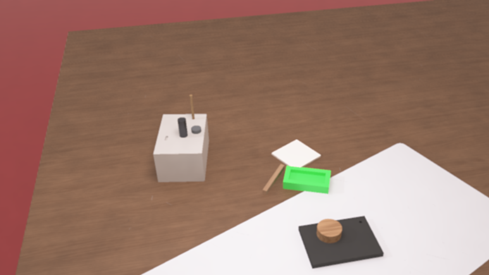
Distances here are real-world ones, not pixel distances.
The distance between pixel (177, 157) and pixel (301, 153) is 10.0 inches.
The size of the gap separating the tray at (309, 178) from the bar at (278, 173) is 0.3 inches.
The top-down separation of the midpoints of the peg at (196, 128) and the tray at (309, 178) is 8.8 inches.
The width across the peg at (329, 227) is 1.6 inches.
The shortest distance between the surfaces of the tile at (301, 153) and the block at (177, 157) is 5.1 inches.
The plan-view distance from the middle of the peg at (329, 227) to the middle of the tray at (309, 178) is 5.5 inches.
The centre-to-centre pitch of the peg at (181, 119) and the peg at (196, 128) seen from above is 1.0 inches.
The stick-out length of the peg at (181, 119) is 1.4 inches.
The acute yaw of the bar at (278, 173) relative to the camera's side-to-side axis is 63°.
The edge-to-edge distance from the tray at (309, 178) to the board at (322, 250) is 2.9 inches.
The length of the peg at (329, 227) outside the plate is 0.6 inches.
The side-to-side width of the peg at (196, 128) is 0.8 inches.
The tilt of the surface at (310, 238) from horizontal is 0°.
